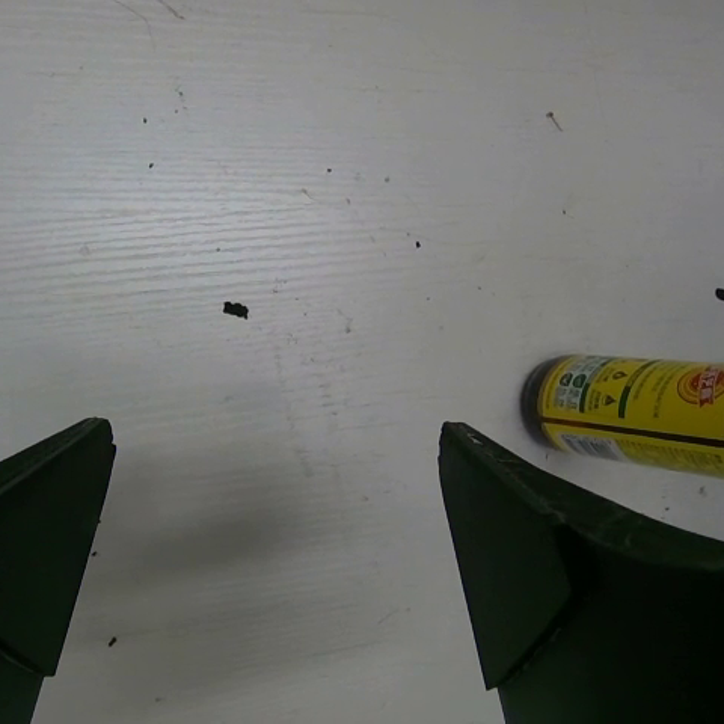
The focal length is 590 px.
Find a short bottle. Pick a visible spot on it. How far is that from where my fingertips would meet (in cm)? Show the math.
Where the fingertips would meet: pixel (271, 434), depth ≈ 14.9 cm
Short bottle: pixel (705, 418), depth ≈ 18.4 cm
Ahead = object depth - fingertip depth = 18.4 - 14.9 = 3.5 cm
Right of the fingertips ≈ 13.5 cm
Down from the fingertips ≈ -0.1 cm
Total distance = √(ahead² + right² + down²) = √(3.5² + 13.5² + (-0.1)²) = 13.9 cm
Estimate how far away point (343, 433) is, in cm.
25.3
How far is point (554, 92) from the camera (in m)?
0.274
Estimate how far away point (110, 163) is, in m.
0.230
